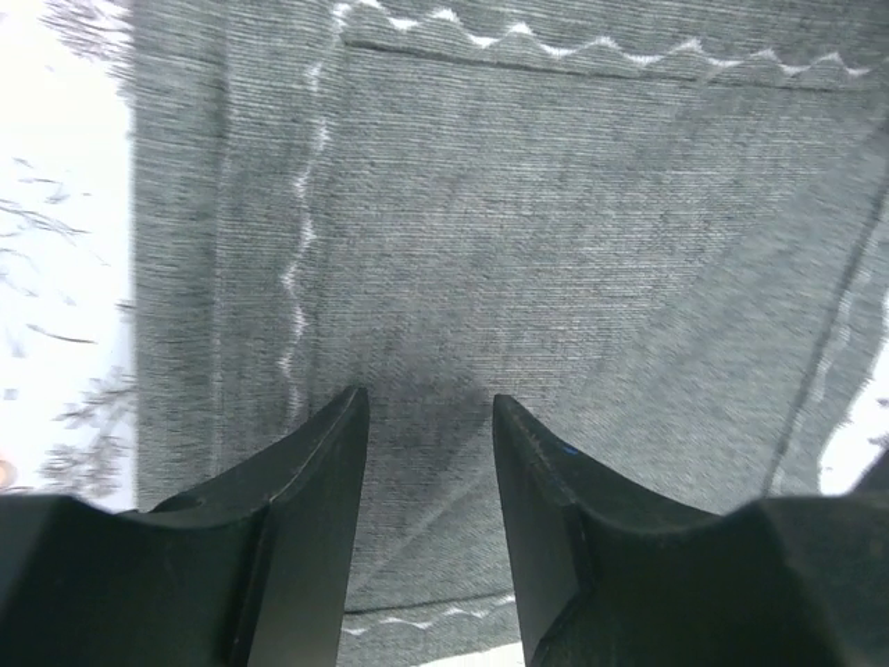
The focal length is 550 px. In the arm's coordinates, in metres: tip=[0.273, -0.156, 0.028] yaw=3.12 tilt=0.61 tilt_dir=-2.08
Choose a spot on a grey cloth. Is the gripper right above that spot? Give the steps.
Grey cloth: pixel (625, 242)
Spot straight below the gripper: (423, 396)
Gap right in the image ≈ 0.059 m
Gap up in the image ≈ 0.040 m
Image right, in the arm's axes = (cos(yaw), sin(yaw)) = (cos(3.12), sin(3.12)) = (-1.000, 0.022)
Image up, in the arm's axes = (-sin(yaw), cos(yaw)) = (-0.022, -1.000)
Move = gap right × image right + gap up × image up = 0.059 × (-1.000, 0.022) + 0.040 × (-0.022, -1.000) = (-0.060, -0.039) m
Goal = tip + move = (0.273, -0.156) + (-0.060, -0.039) = (0.213, -0.195) m
Length of the move = √((-0.060)² + (-0.039)²) = 0.072 m
Lined up (within 0.02 m)? 0.072 ≥ 0.02, so no
